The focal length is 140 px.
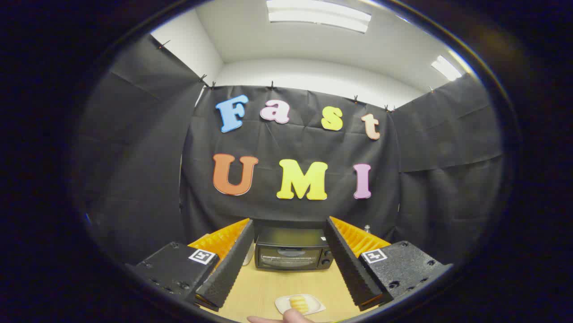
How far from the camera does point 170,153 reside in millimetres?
687

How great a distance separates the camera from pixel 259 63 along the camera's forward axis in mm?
1388

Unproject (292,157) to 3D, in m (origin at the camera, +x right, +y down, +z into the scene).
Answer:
(0.013, -0.050, 1.020)

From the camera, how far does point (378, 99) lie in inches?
53.91

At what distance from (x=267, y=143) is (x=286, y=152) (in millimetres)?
160

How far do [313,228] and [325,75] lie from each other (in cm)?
181.6

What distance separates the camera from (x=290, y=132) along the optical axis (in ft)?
3.463

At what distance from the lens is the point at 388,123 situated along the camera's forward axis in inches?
46.22

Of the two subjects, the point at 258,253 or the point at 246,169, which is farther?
the point at 246,169

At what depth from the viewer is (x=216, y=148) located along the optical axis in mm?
917

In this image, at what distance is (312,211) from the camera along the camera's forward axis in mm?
936

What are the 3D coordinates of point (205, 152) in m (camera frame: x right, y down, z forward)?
(-0.595, -0.088, 0.876)

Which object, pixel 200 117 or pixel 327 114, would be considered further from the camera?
pixel 327 114

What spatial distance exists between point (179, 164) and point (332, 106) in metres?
1.360

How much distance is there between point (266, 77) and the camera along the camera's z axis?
1309 millimetres

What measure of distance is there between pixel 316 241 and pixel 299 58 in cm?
227.0

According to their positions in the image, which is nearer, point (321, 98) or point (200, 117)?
point (200, 117)
